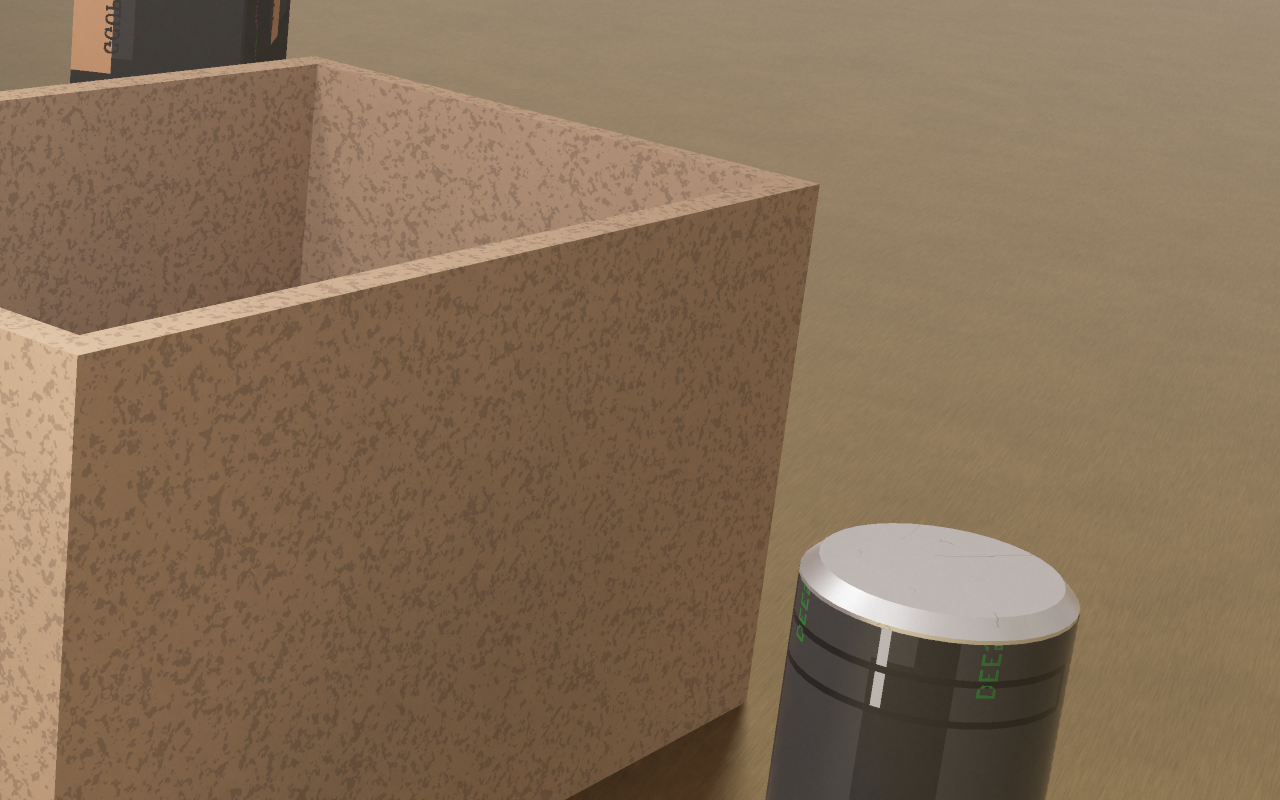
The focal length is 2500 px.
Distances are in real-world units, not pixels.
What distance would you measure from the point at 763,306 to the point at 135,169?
7.96 inches

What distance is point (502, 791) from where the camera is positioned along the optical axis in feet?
2.258

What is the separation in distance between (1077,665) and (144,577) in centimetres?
41.4

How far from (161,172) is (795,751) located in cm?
31.7

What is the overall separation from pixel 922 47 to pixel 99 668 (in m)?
1.693

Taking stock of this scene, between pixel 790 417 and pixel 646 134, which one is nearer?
pixel 790 417

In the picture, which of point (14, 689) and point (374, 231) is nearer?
point (14, 689)

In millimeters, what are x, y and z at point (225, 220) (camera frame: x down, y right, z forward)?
(-59, -136, 819)

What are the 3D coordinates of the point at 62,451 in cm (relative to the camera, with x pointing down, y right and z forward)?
(1.1, -11.9, 51.3)

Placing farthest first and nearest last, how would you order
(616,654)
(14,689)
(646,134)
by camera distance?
(646,134)
(616,654)
(14,689)

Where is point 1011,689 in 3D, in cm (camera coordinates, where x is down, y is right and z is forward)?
(6.5, 8.4, 56.2)

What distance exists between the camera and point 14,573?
52.9 centimetres

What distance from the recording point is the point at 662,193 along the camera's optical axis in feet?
2.520

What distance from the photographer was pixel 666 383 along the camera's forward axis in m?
0.704

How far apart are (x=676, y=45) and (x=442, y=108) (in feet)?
3.992

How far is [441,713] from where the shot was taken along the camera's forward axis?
65.2cm

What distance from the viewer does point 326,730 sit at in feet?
2.006

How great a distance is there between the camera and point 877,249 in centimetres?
141.5

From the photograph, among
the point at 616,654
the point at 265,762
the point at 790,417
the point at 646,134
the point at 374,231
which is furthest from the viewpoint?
the point at 646,134

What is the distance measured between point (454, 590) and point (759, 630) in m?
0.234

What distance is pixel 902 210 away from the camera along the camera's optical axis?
1.521 m

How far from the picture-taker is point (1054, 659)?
569mm
